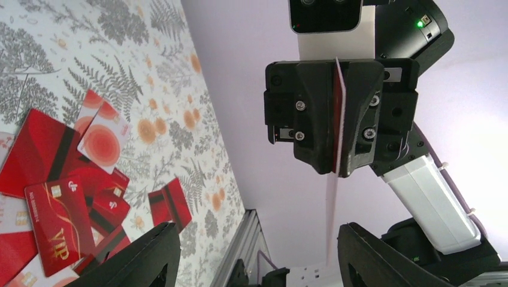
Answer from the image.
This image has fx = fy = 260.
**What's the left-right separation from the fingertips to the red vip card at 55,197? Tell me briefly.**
20.2 centimetres left or so.

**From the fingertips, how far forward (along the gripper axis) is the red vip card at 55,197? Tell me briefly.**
13.4 centimetres ahead.

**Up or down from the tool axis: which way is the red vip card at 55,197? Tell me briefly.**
Go down.

